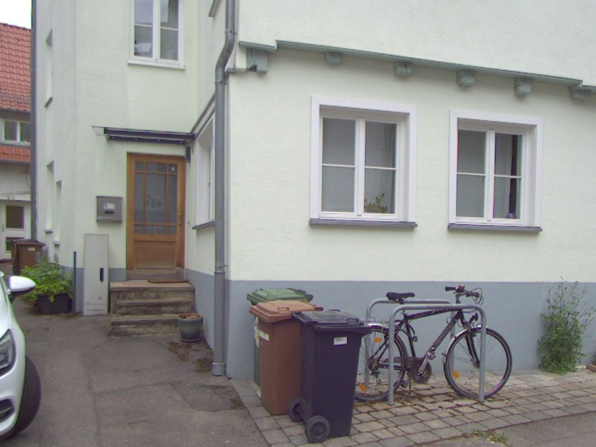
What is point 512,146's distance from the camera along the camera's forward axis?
23.2 feet

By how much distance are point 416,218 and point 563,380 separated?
236cm

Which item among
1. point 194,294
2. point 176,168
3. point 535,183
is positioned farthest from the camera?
point 176,168

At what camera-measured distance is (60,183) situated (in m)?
9.20

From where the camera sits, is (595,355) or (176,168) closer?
(595,355)

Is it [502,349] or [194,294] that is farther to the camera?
[194,294]

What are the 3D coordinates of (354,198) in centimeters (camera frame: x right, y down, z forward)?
(61, -26, 614)

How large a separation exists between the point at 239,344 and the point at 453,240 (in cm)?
267

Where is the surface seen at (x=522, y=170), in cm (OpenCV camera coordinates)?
(270, -61, 674)

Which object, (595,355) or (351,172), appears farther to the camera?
(595,355)

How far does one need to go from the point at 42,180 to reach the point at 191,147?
15.7 feet

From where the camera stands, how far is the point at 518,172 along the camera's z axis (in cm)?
674

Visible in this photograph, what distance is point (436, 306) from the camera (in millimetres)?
5336

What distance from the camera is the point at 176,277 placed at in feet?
28.3

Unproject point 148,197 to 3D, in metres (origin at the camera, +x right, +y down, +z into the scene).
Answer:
(-2.86, -0.48, 10.60)

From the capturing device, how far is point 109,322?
693cm

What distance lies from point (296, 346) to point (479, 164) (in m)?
3.43

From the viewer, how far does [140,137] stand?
28.9 feet

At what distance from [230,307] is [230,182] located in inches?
47.9

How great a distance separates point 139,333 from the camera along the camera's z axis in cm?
697

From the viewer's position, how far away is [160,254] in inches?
354

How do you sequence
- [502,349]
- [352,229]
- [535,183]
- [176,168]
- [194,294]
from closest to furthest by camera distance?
[502,349], [352,229], [535,183], [194,294], [176,168]

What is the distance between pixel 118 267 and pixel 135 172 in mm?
1477
